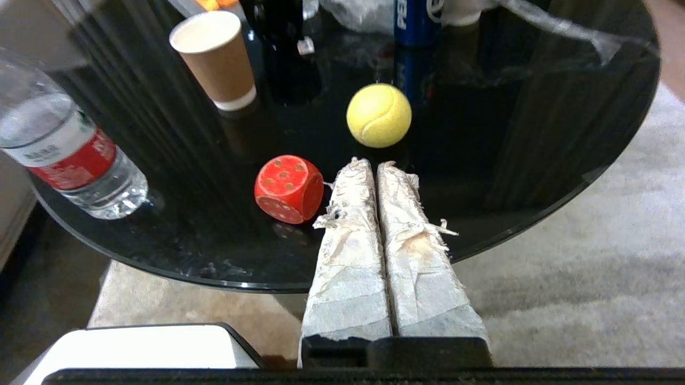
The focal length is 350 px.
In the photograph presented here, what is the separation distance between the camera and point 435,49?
1.530ft

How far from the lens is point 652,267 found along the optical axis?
2.245ft

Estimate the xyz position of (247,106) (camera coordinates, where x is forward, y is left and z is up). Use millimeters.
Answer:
(446, 125, 115)

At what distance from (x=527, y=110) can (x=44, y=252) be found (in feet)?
3.682

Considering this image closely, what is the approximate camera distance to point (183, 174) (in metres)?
0.390

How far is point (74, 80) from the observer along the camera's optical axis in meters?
0.525

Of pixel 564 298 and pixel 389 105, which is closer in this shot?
pixel 389 105

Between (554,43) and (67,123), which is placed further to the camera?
(554,43)

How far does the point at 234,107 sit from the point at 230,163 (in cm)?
9.3

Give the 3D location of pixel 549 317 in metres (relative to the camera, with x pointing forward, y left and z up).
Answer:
(0.652, -0.394, -0.235)

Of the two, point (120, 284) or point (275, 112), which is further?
point (120, 284)

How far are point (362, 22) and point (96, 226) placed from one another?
0.427m

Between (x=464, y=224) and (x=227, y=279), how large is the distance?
0.221 m

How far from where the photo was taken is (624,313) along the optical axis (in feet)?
2.113

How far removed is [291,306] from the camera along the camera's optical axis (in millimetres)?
726

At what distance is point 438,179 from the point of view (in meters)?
0.348

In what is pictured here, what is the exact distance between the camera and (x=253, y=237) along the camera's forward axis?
33.2 centimetres

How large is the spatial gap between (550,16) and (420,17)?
0.630 ft

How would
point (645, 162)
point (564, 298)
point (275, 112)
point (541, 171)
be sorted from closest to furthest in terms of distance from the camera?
point (541, 171)
point (275, 112)
point (564, 298)
point (645, 162)

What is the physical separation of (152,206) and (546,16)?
0.543 m

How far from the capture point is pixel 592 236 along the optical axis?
2.409 ft

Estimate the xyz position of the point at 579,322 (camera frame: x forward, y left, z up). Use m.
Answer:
(0.642, -0.446, -0.241)

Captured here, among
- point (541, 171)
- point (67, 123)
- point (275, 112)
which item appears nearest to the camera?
point (67, 123)
